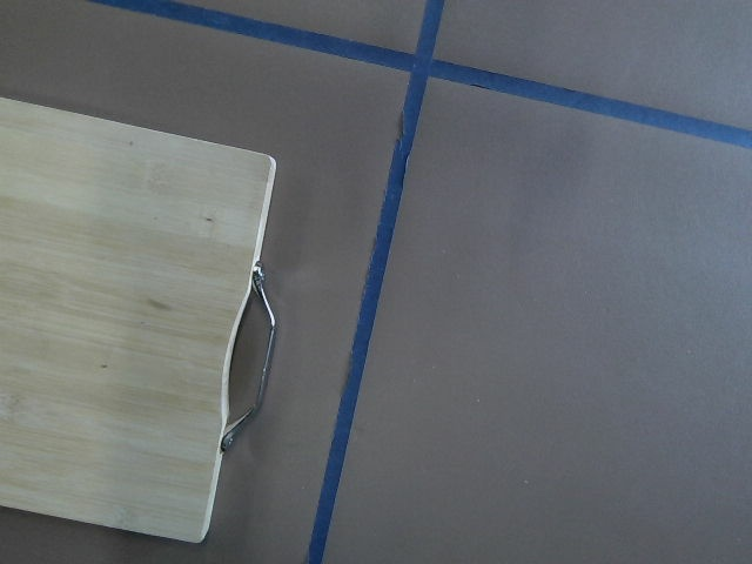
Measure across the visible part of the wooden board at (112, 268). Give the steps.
True size ≈ 24.2 cm
Opposite edges: (66, 518), (139, 128)
Size in pixels = sqrt((139 - 66)^2 + (518 - 128)^2) = 397 px
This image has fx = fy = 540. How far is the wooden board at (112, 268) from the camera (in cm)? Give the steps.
Depth = focal length * true size / size in pixels = 540 * 24.2 / 397 = 32.9 cm
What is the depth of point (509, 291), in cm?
34.0
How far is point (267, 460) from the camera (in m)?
0.344
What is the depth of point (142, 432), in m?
0.332
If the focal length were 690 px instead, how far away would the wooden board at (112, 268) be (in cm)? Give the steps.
Depth = focal length * true size / size in pixels = 690 * 24.2 / 397 = 42.1 cm
